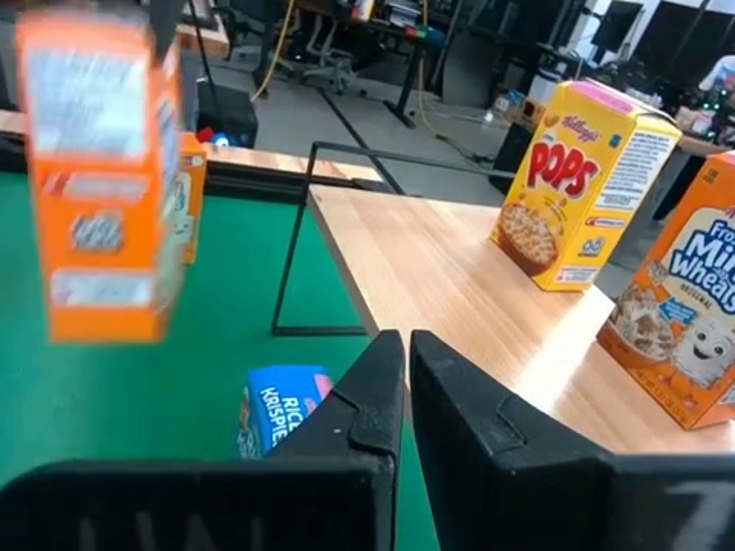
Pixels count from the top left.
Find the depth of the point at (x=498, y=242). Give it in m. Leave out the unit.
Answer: 0.38
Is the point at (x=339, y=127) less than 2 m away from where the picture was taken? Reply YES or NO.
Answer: NO.
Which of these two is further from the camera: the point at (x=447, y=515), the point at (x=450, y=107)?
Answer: point at (x=450, y=107)
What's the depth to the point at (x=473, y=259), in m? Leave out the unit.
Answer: 0.35
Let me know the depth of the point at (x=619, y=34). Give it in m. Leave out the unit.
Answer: 4.09
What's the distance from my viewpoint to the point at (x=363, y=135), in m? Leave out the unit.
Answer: 3.83
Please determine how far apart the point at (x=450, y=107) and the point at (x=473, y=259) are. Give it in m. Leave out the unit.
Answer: 5.41
